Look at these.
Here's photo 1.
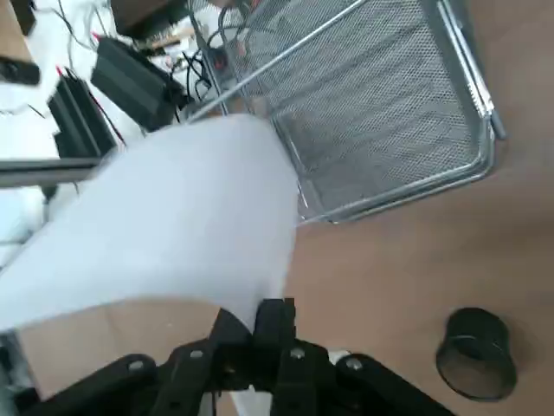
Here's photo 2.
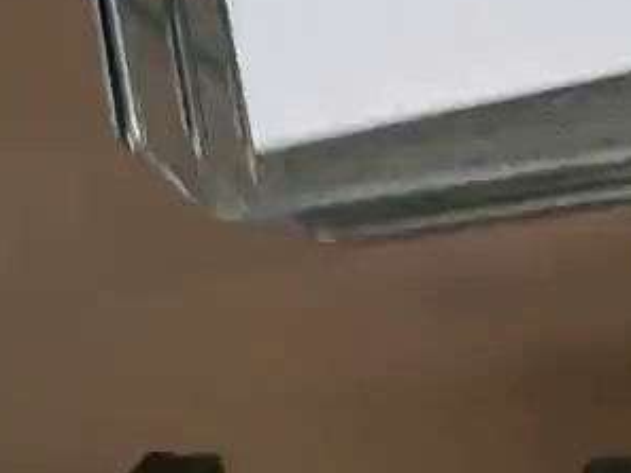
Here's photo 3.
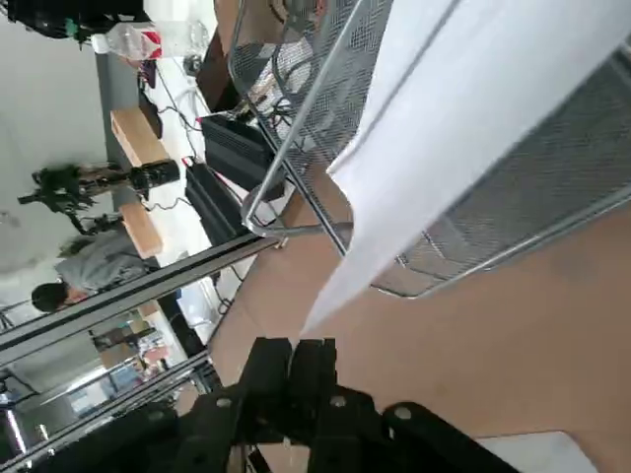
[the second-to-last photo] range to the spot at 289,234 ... 0.546m
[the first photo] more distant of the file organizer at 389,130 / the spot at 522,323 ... the spot at 522,323
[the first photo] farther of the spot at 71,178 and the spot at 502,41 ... the spot at 71,178
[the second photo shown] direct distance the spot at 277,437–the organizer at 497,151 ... 0.293m
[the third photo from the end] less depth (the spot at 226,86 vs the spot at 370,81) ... the spot at 370,81
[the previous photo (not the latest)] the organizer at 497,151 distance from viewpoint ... 0.349m
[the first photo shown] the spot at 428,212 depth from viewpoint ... 0.512m
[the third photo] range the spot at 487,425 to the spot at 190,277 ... 0.595m
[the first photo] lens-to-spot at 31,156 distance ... 1.207m
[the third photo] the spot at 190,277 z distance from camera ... 0.767m
